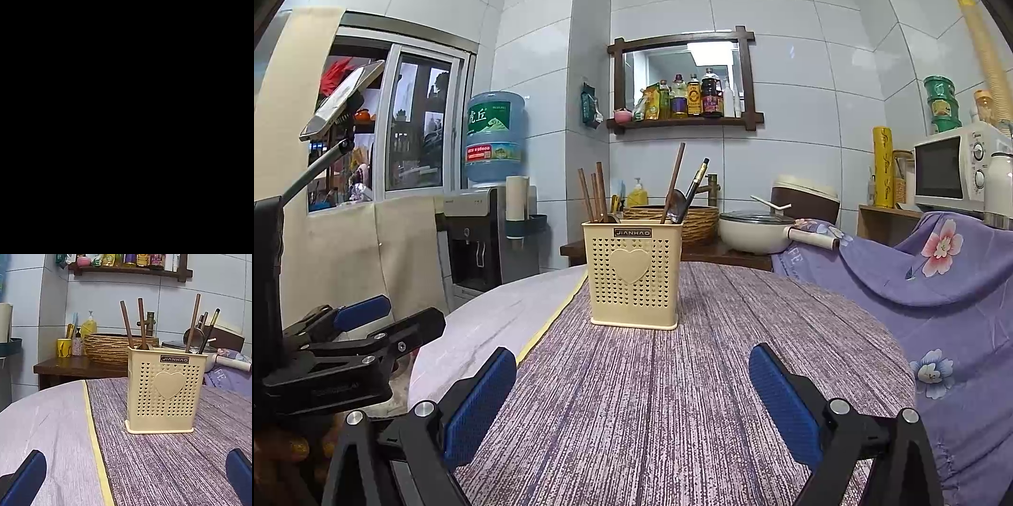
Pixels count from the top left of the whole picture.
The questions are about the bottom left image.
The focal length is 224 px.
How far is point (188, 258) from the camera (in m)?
1.259
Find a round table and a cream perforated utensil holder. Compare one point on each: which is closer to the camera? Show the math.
Round table: pixel (171, 496), depth ≈ 24.8 cm
Cream perforated utensil holder: pixel (166, 391), depth ≈ 39.6 cm
Compare the depths: 24.8 < 39.6
Closer to the camera: round table
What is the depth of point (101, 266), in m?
1.194
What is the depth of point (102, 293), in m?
1.323
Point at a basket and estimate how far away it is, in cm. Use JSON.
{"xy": [113, 347], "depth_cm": 98.6}
